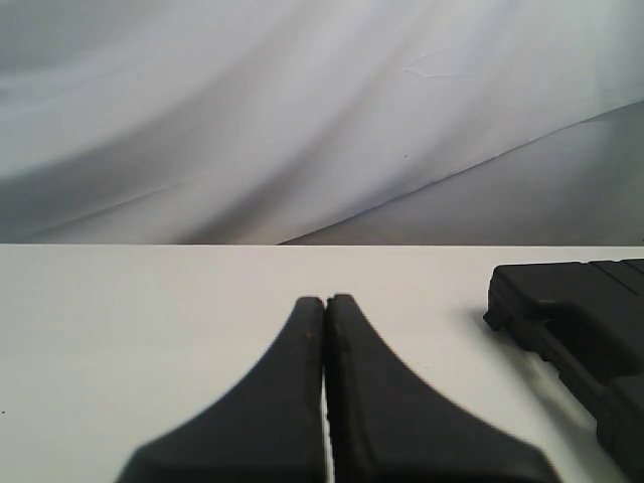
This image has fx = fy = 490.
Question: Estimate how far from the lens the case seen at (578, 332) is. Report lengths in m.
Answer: 0.451

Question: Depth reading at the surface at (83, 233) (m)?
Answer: 0.975

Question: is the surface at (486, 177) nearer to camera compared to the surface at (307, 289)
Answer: no

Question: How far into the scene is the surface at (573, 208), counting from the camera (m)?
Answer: 0.989

